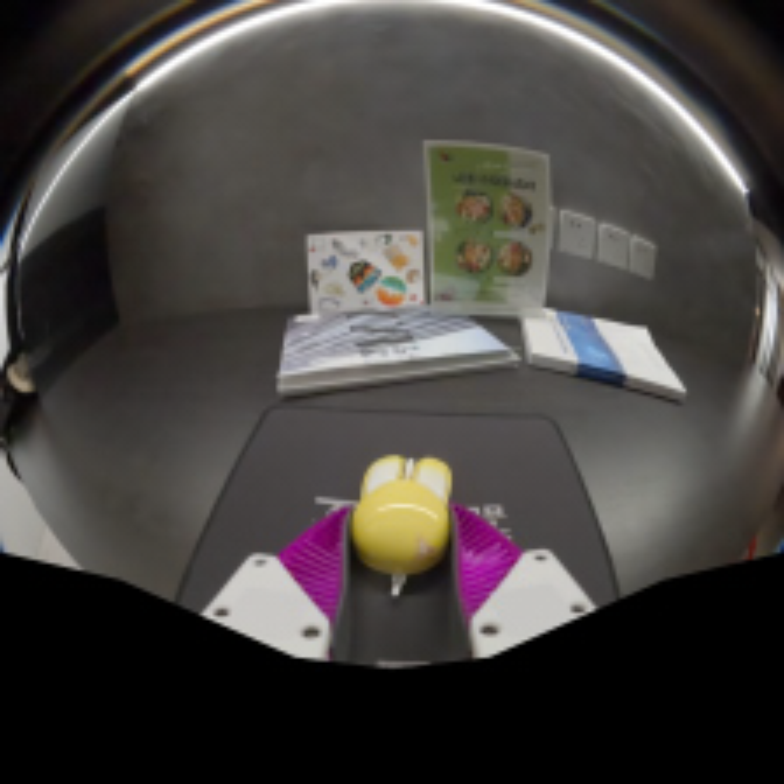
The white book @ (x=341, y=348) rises 0.023 m from the work surface.
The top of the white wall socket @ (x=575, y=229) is 0.227 m above the work surface.
